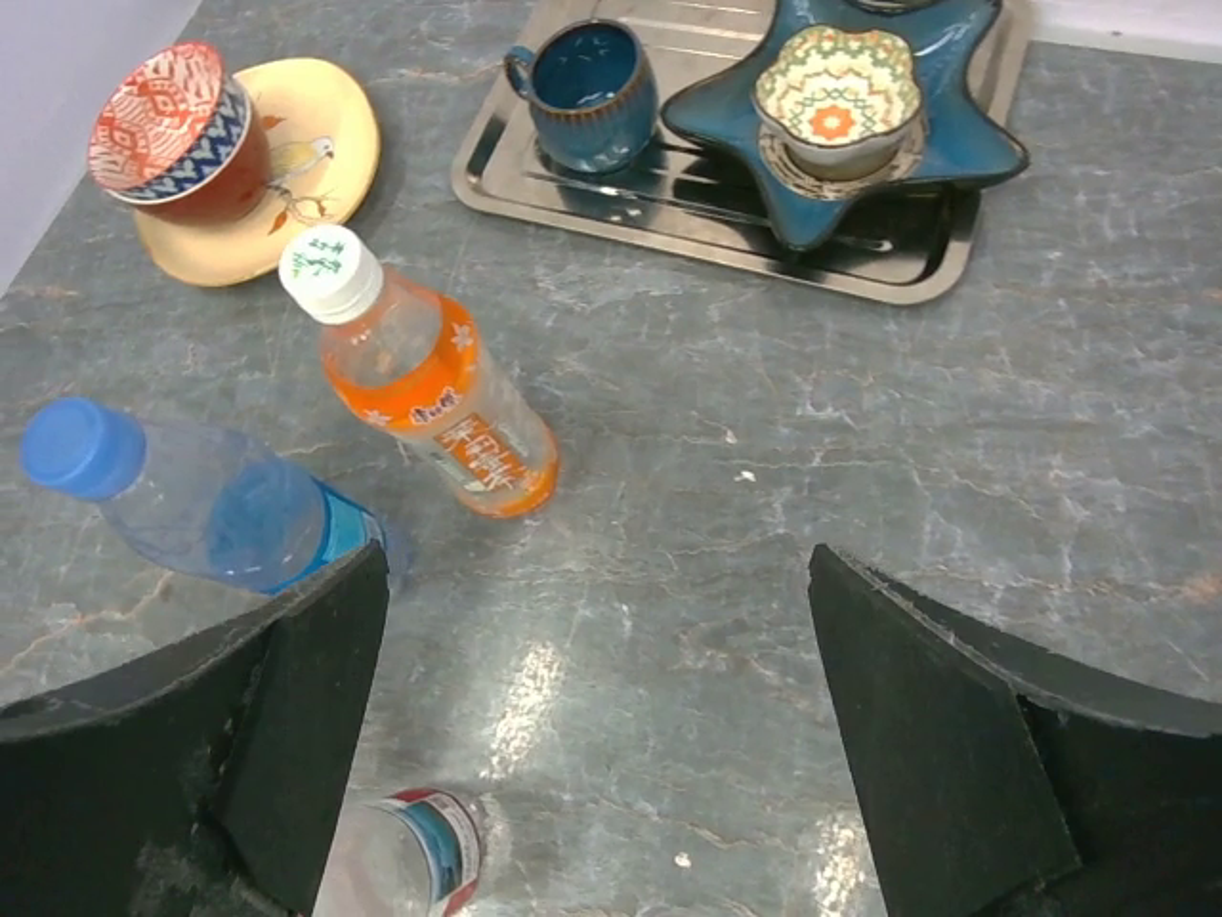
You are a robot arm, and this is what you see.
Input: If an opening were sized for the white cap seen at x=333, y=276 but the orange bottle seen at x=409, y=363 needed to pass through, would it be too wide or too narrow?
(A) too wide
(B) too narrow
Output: (B)
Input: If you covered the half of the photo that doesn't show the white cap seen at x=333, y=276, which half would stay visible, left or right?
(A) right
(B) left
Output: (B)
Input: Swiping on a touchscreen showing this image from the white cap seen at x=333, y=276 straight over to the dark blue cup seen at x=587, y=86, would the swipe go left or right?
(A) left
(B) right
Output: (B)
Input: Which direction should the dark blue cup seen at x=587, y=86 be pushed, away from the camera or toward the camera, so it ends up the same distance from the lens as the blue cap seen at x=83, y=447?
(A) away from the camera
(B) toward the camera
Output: (B)
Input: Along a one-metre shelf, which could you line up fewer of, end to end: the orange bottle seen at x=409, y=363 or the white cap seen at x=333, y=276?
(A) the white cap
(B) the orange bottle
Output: (B)
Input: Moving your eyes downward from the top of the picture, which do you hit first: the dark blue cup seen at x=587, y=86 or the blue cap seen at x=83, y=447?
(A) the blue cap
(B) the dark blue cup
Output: (B)
